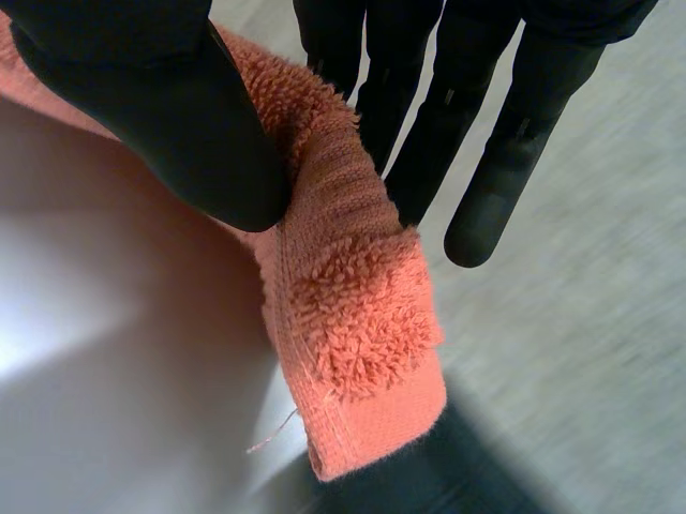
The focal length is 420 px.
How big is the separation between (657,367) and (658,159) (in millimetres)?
241

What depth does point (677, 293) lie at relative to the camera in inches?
18.48

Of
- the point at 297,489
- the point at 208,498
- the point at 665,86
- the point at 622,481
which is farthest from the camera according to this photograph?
the point at 622,481

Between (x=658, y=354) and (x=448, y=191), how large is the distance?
1.014 ft

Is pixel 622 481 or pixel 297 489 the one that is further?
pixel 622 481

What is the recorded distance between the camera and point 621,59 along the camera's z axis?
0.443 meters

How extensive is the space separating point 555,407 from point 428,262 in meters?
0.244

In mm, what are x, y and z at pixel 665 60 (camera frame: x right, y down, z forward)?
(337, -200, 433)

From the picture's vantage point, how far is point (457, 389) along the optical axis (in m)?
0.564

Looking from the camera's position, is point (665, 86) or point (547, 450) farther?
point (547, 450)

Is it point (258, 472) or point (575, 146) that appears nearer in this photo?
point (258, 472)

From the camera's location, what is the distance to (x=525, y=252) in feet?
1.664

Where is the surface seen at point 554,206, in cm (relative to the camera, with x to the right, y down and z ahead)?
(25.0, -5.5, 48.8)

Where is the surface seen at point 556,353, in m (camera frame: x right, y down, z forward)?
(0.269, 0.124, 0.519)

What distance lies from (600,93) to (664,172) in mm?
109

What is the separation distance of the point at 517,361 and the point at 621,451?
0.165 metres

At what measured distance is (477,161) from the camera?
0.502m

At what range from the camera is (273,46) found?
1.791ft

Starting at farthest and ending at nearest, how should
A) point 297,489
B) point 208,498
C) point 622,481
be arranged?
point 622,481 > point 297,489 > point 208,498

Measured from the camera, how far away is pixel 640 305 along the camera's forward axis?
0.482m

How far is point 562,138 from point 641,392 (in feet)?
1.039

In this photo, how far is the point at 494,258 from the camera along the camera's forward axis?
20.42 inches

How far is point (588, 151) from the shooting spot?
0.468 metres
